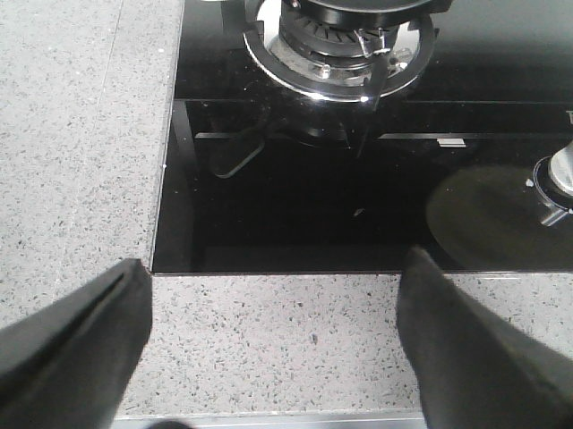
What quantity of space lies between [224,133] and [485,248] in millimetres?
216

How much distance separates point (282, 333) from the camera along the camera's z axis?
0.923 ft

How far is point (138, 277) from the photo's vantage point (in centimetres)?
10.0

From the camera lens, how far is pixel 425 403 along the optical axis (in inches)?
3.78

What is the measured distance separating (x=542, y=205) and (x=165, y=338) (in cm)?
28.9

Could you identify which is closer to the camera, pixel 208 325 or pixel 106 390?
pixel 106 390

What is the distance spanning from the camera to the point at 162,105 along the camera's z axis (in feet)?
1.22

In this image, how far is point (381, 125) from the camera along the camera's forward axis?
369 millimetres

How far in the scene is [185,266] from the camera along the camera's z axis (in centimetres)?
29.9

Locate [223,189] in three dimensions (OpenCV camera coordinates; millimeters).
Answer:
(-48, -4, 330)

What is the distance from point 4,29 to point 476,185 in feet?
1.43

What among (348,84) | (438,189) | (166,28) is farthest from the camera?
(166,28)

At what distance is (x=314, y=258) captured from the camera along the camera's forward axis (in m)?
0.31

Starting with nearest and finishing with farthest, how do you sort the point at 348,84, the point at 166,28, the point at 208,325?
the point at 208,325 < the point at 348,84 < the point at 166,28

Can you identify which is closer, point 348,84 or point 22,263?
point 22,263

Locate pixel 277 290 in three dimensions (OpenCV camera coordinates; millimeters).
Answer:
(-6, 65, 295)

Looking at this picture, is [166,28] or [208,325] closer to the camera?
[208,325]

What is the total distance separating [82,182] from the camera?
330 millimetres

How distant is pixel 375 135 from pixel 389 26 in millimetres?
84

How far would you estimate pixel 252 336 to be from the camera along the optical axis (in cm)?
27.9

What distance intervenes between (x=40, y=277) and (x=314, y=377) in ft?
0.62

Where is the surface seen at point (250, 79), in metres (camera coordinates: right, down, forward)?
(-0.033, -0.101, 0.387)

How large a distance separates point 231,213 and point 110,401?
0.765 feet
